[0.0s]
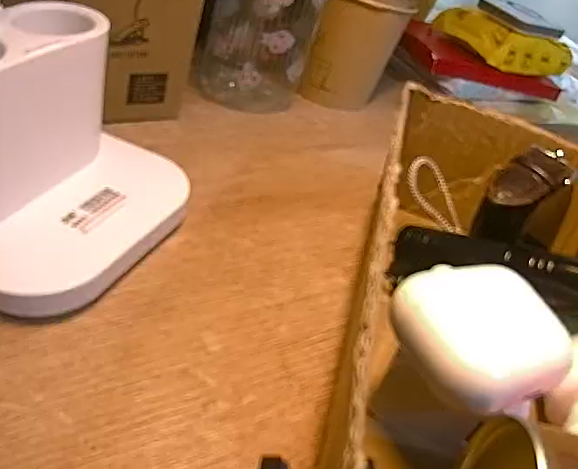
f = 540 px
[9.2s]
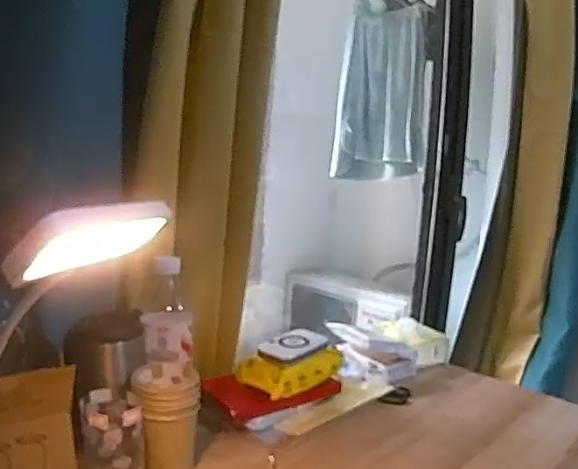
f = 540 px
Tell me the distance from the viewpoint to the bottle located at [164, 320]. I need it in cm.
~60.4 centimetres.
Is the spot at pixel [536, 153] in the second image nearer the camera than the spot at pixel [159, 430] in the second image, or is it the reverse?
The spot at pixel [159, 430] in the second image.
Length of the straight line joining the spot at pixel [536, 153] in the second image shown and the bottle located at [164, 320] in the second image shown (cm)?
~108.8 centimetres.
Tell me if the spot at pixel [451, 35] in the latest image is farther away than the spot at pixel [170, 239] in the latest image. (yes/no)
Yes.
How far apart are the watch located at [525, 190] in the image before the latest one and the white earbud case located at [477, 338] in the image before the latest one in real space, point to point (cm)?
~8.6 centimetres.
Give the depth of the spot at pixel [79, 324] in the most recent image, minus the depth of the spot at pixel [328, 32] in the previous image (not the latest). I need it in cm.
22.6 centimetres.
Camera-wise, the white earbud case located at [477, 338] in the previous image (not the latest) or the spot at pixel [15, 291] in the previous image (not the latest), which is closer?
The white earbud case located at [477, 338] in the previous image (not the latest).
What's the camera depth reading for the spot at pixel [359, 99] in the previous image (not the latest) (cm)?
~36.8 centimetres.
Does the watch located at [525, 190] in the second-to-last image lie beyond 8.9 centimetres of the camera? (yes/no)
Yes.
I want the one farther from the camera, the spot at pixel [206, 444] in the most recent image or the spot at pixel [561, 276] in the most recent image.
The spot at pixel [561, 276] in the most recent image.
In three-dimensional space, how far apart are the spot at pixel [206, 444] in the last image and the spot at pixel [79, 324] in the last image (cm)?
~21.5 centimetres.
